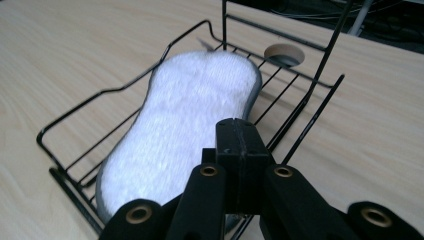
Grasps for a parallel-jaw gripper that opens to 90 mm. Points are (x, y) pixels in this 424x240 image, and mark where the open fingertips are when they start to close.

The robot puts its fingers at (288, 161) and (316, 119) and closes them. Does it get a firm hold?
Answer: No

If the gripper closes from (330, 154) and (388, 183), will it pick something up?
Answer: No

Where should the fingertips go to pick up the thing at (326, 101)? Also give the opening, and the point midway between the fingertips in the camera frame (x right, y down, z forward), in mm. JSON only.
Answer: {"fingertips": [[292, 124], [323, 141]], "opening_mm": 27, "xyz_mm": [77, 10, 172]}

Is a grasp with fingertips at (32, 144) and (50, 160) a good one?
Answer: No

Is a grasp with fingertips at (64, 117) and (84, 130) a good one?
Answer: Yes

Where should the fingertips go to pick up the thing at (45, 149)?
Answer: [[77, 101], [111, 115]]

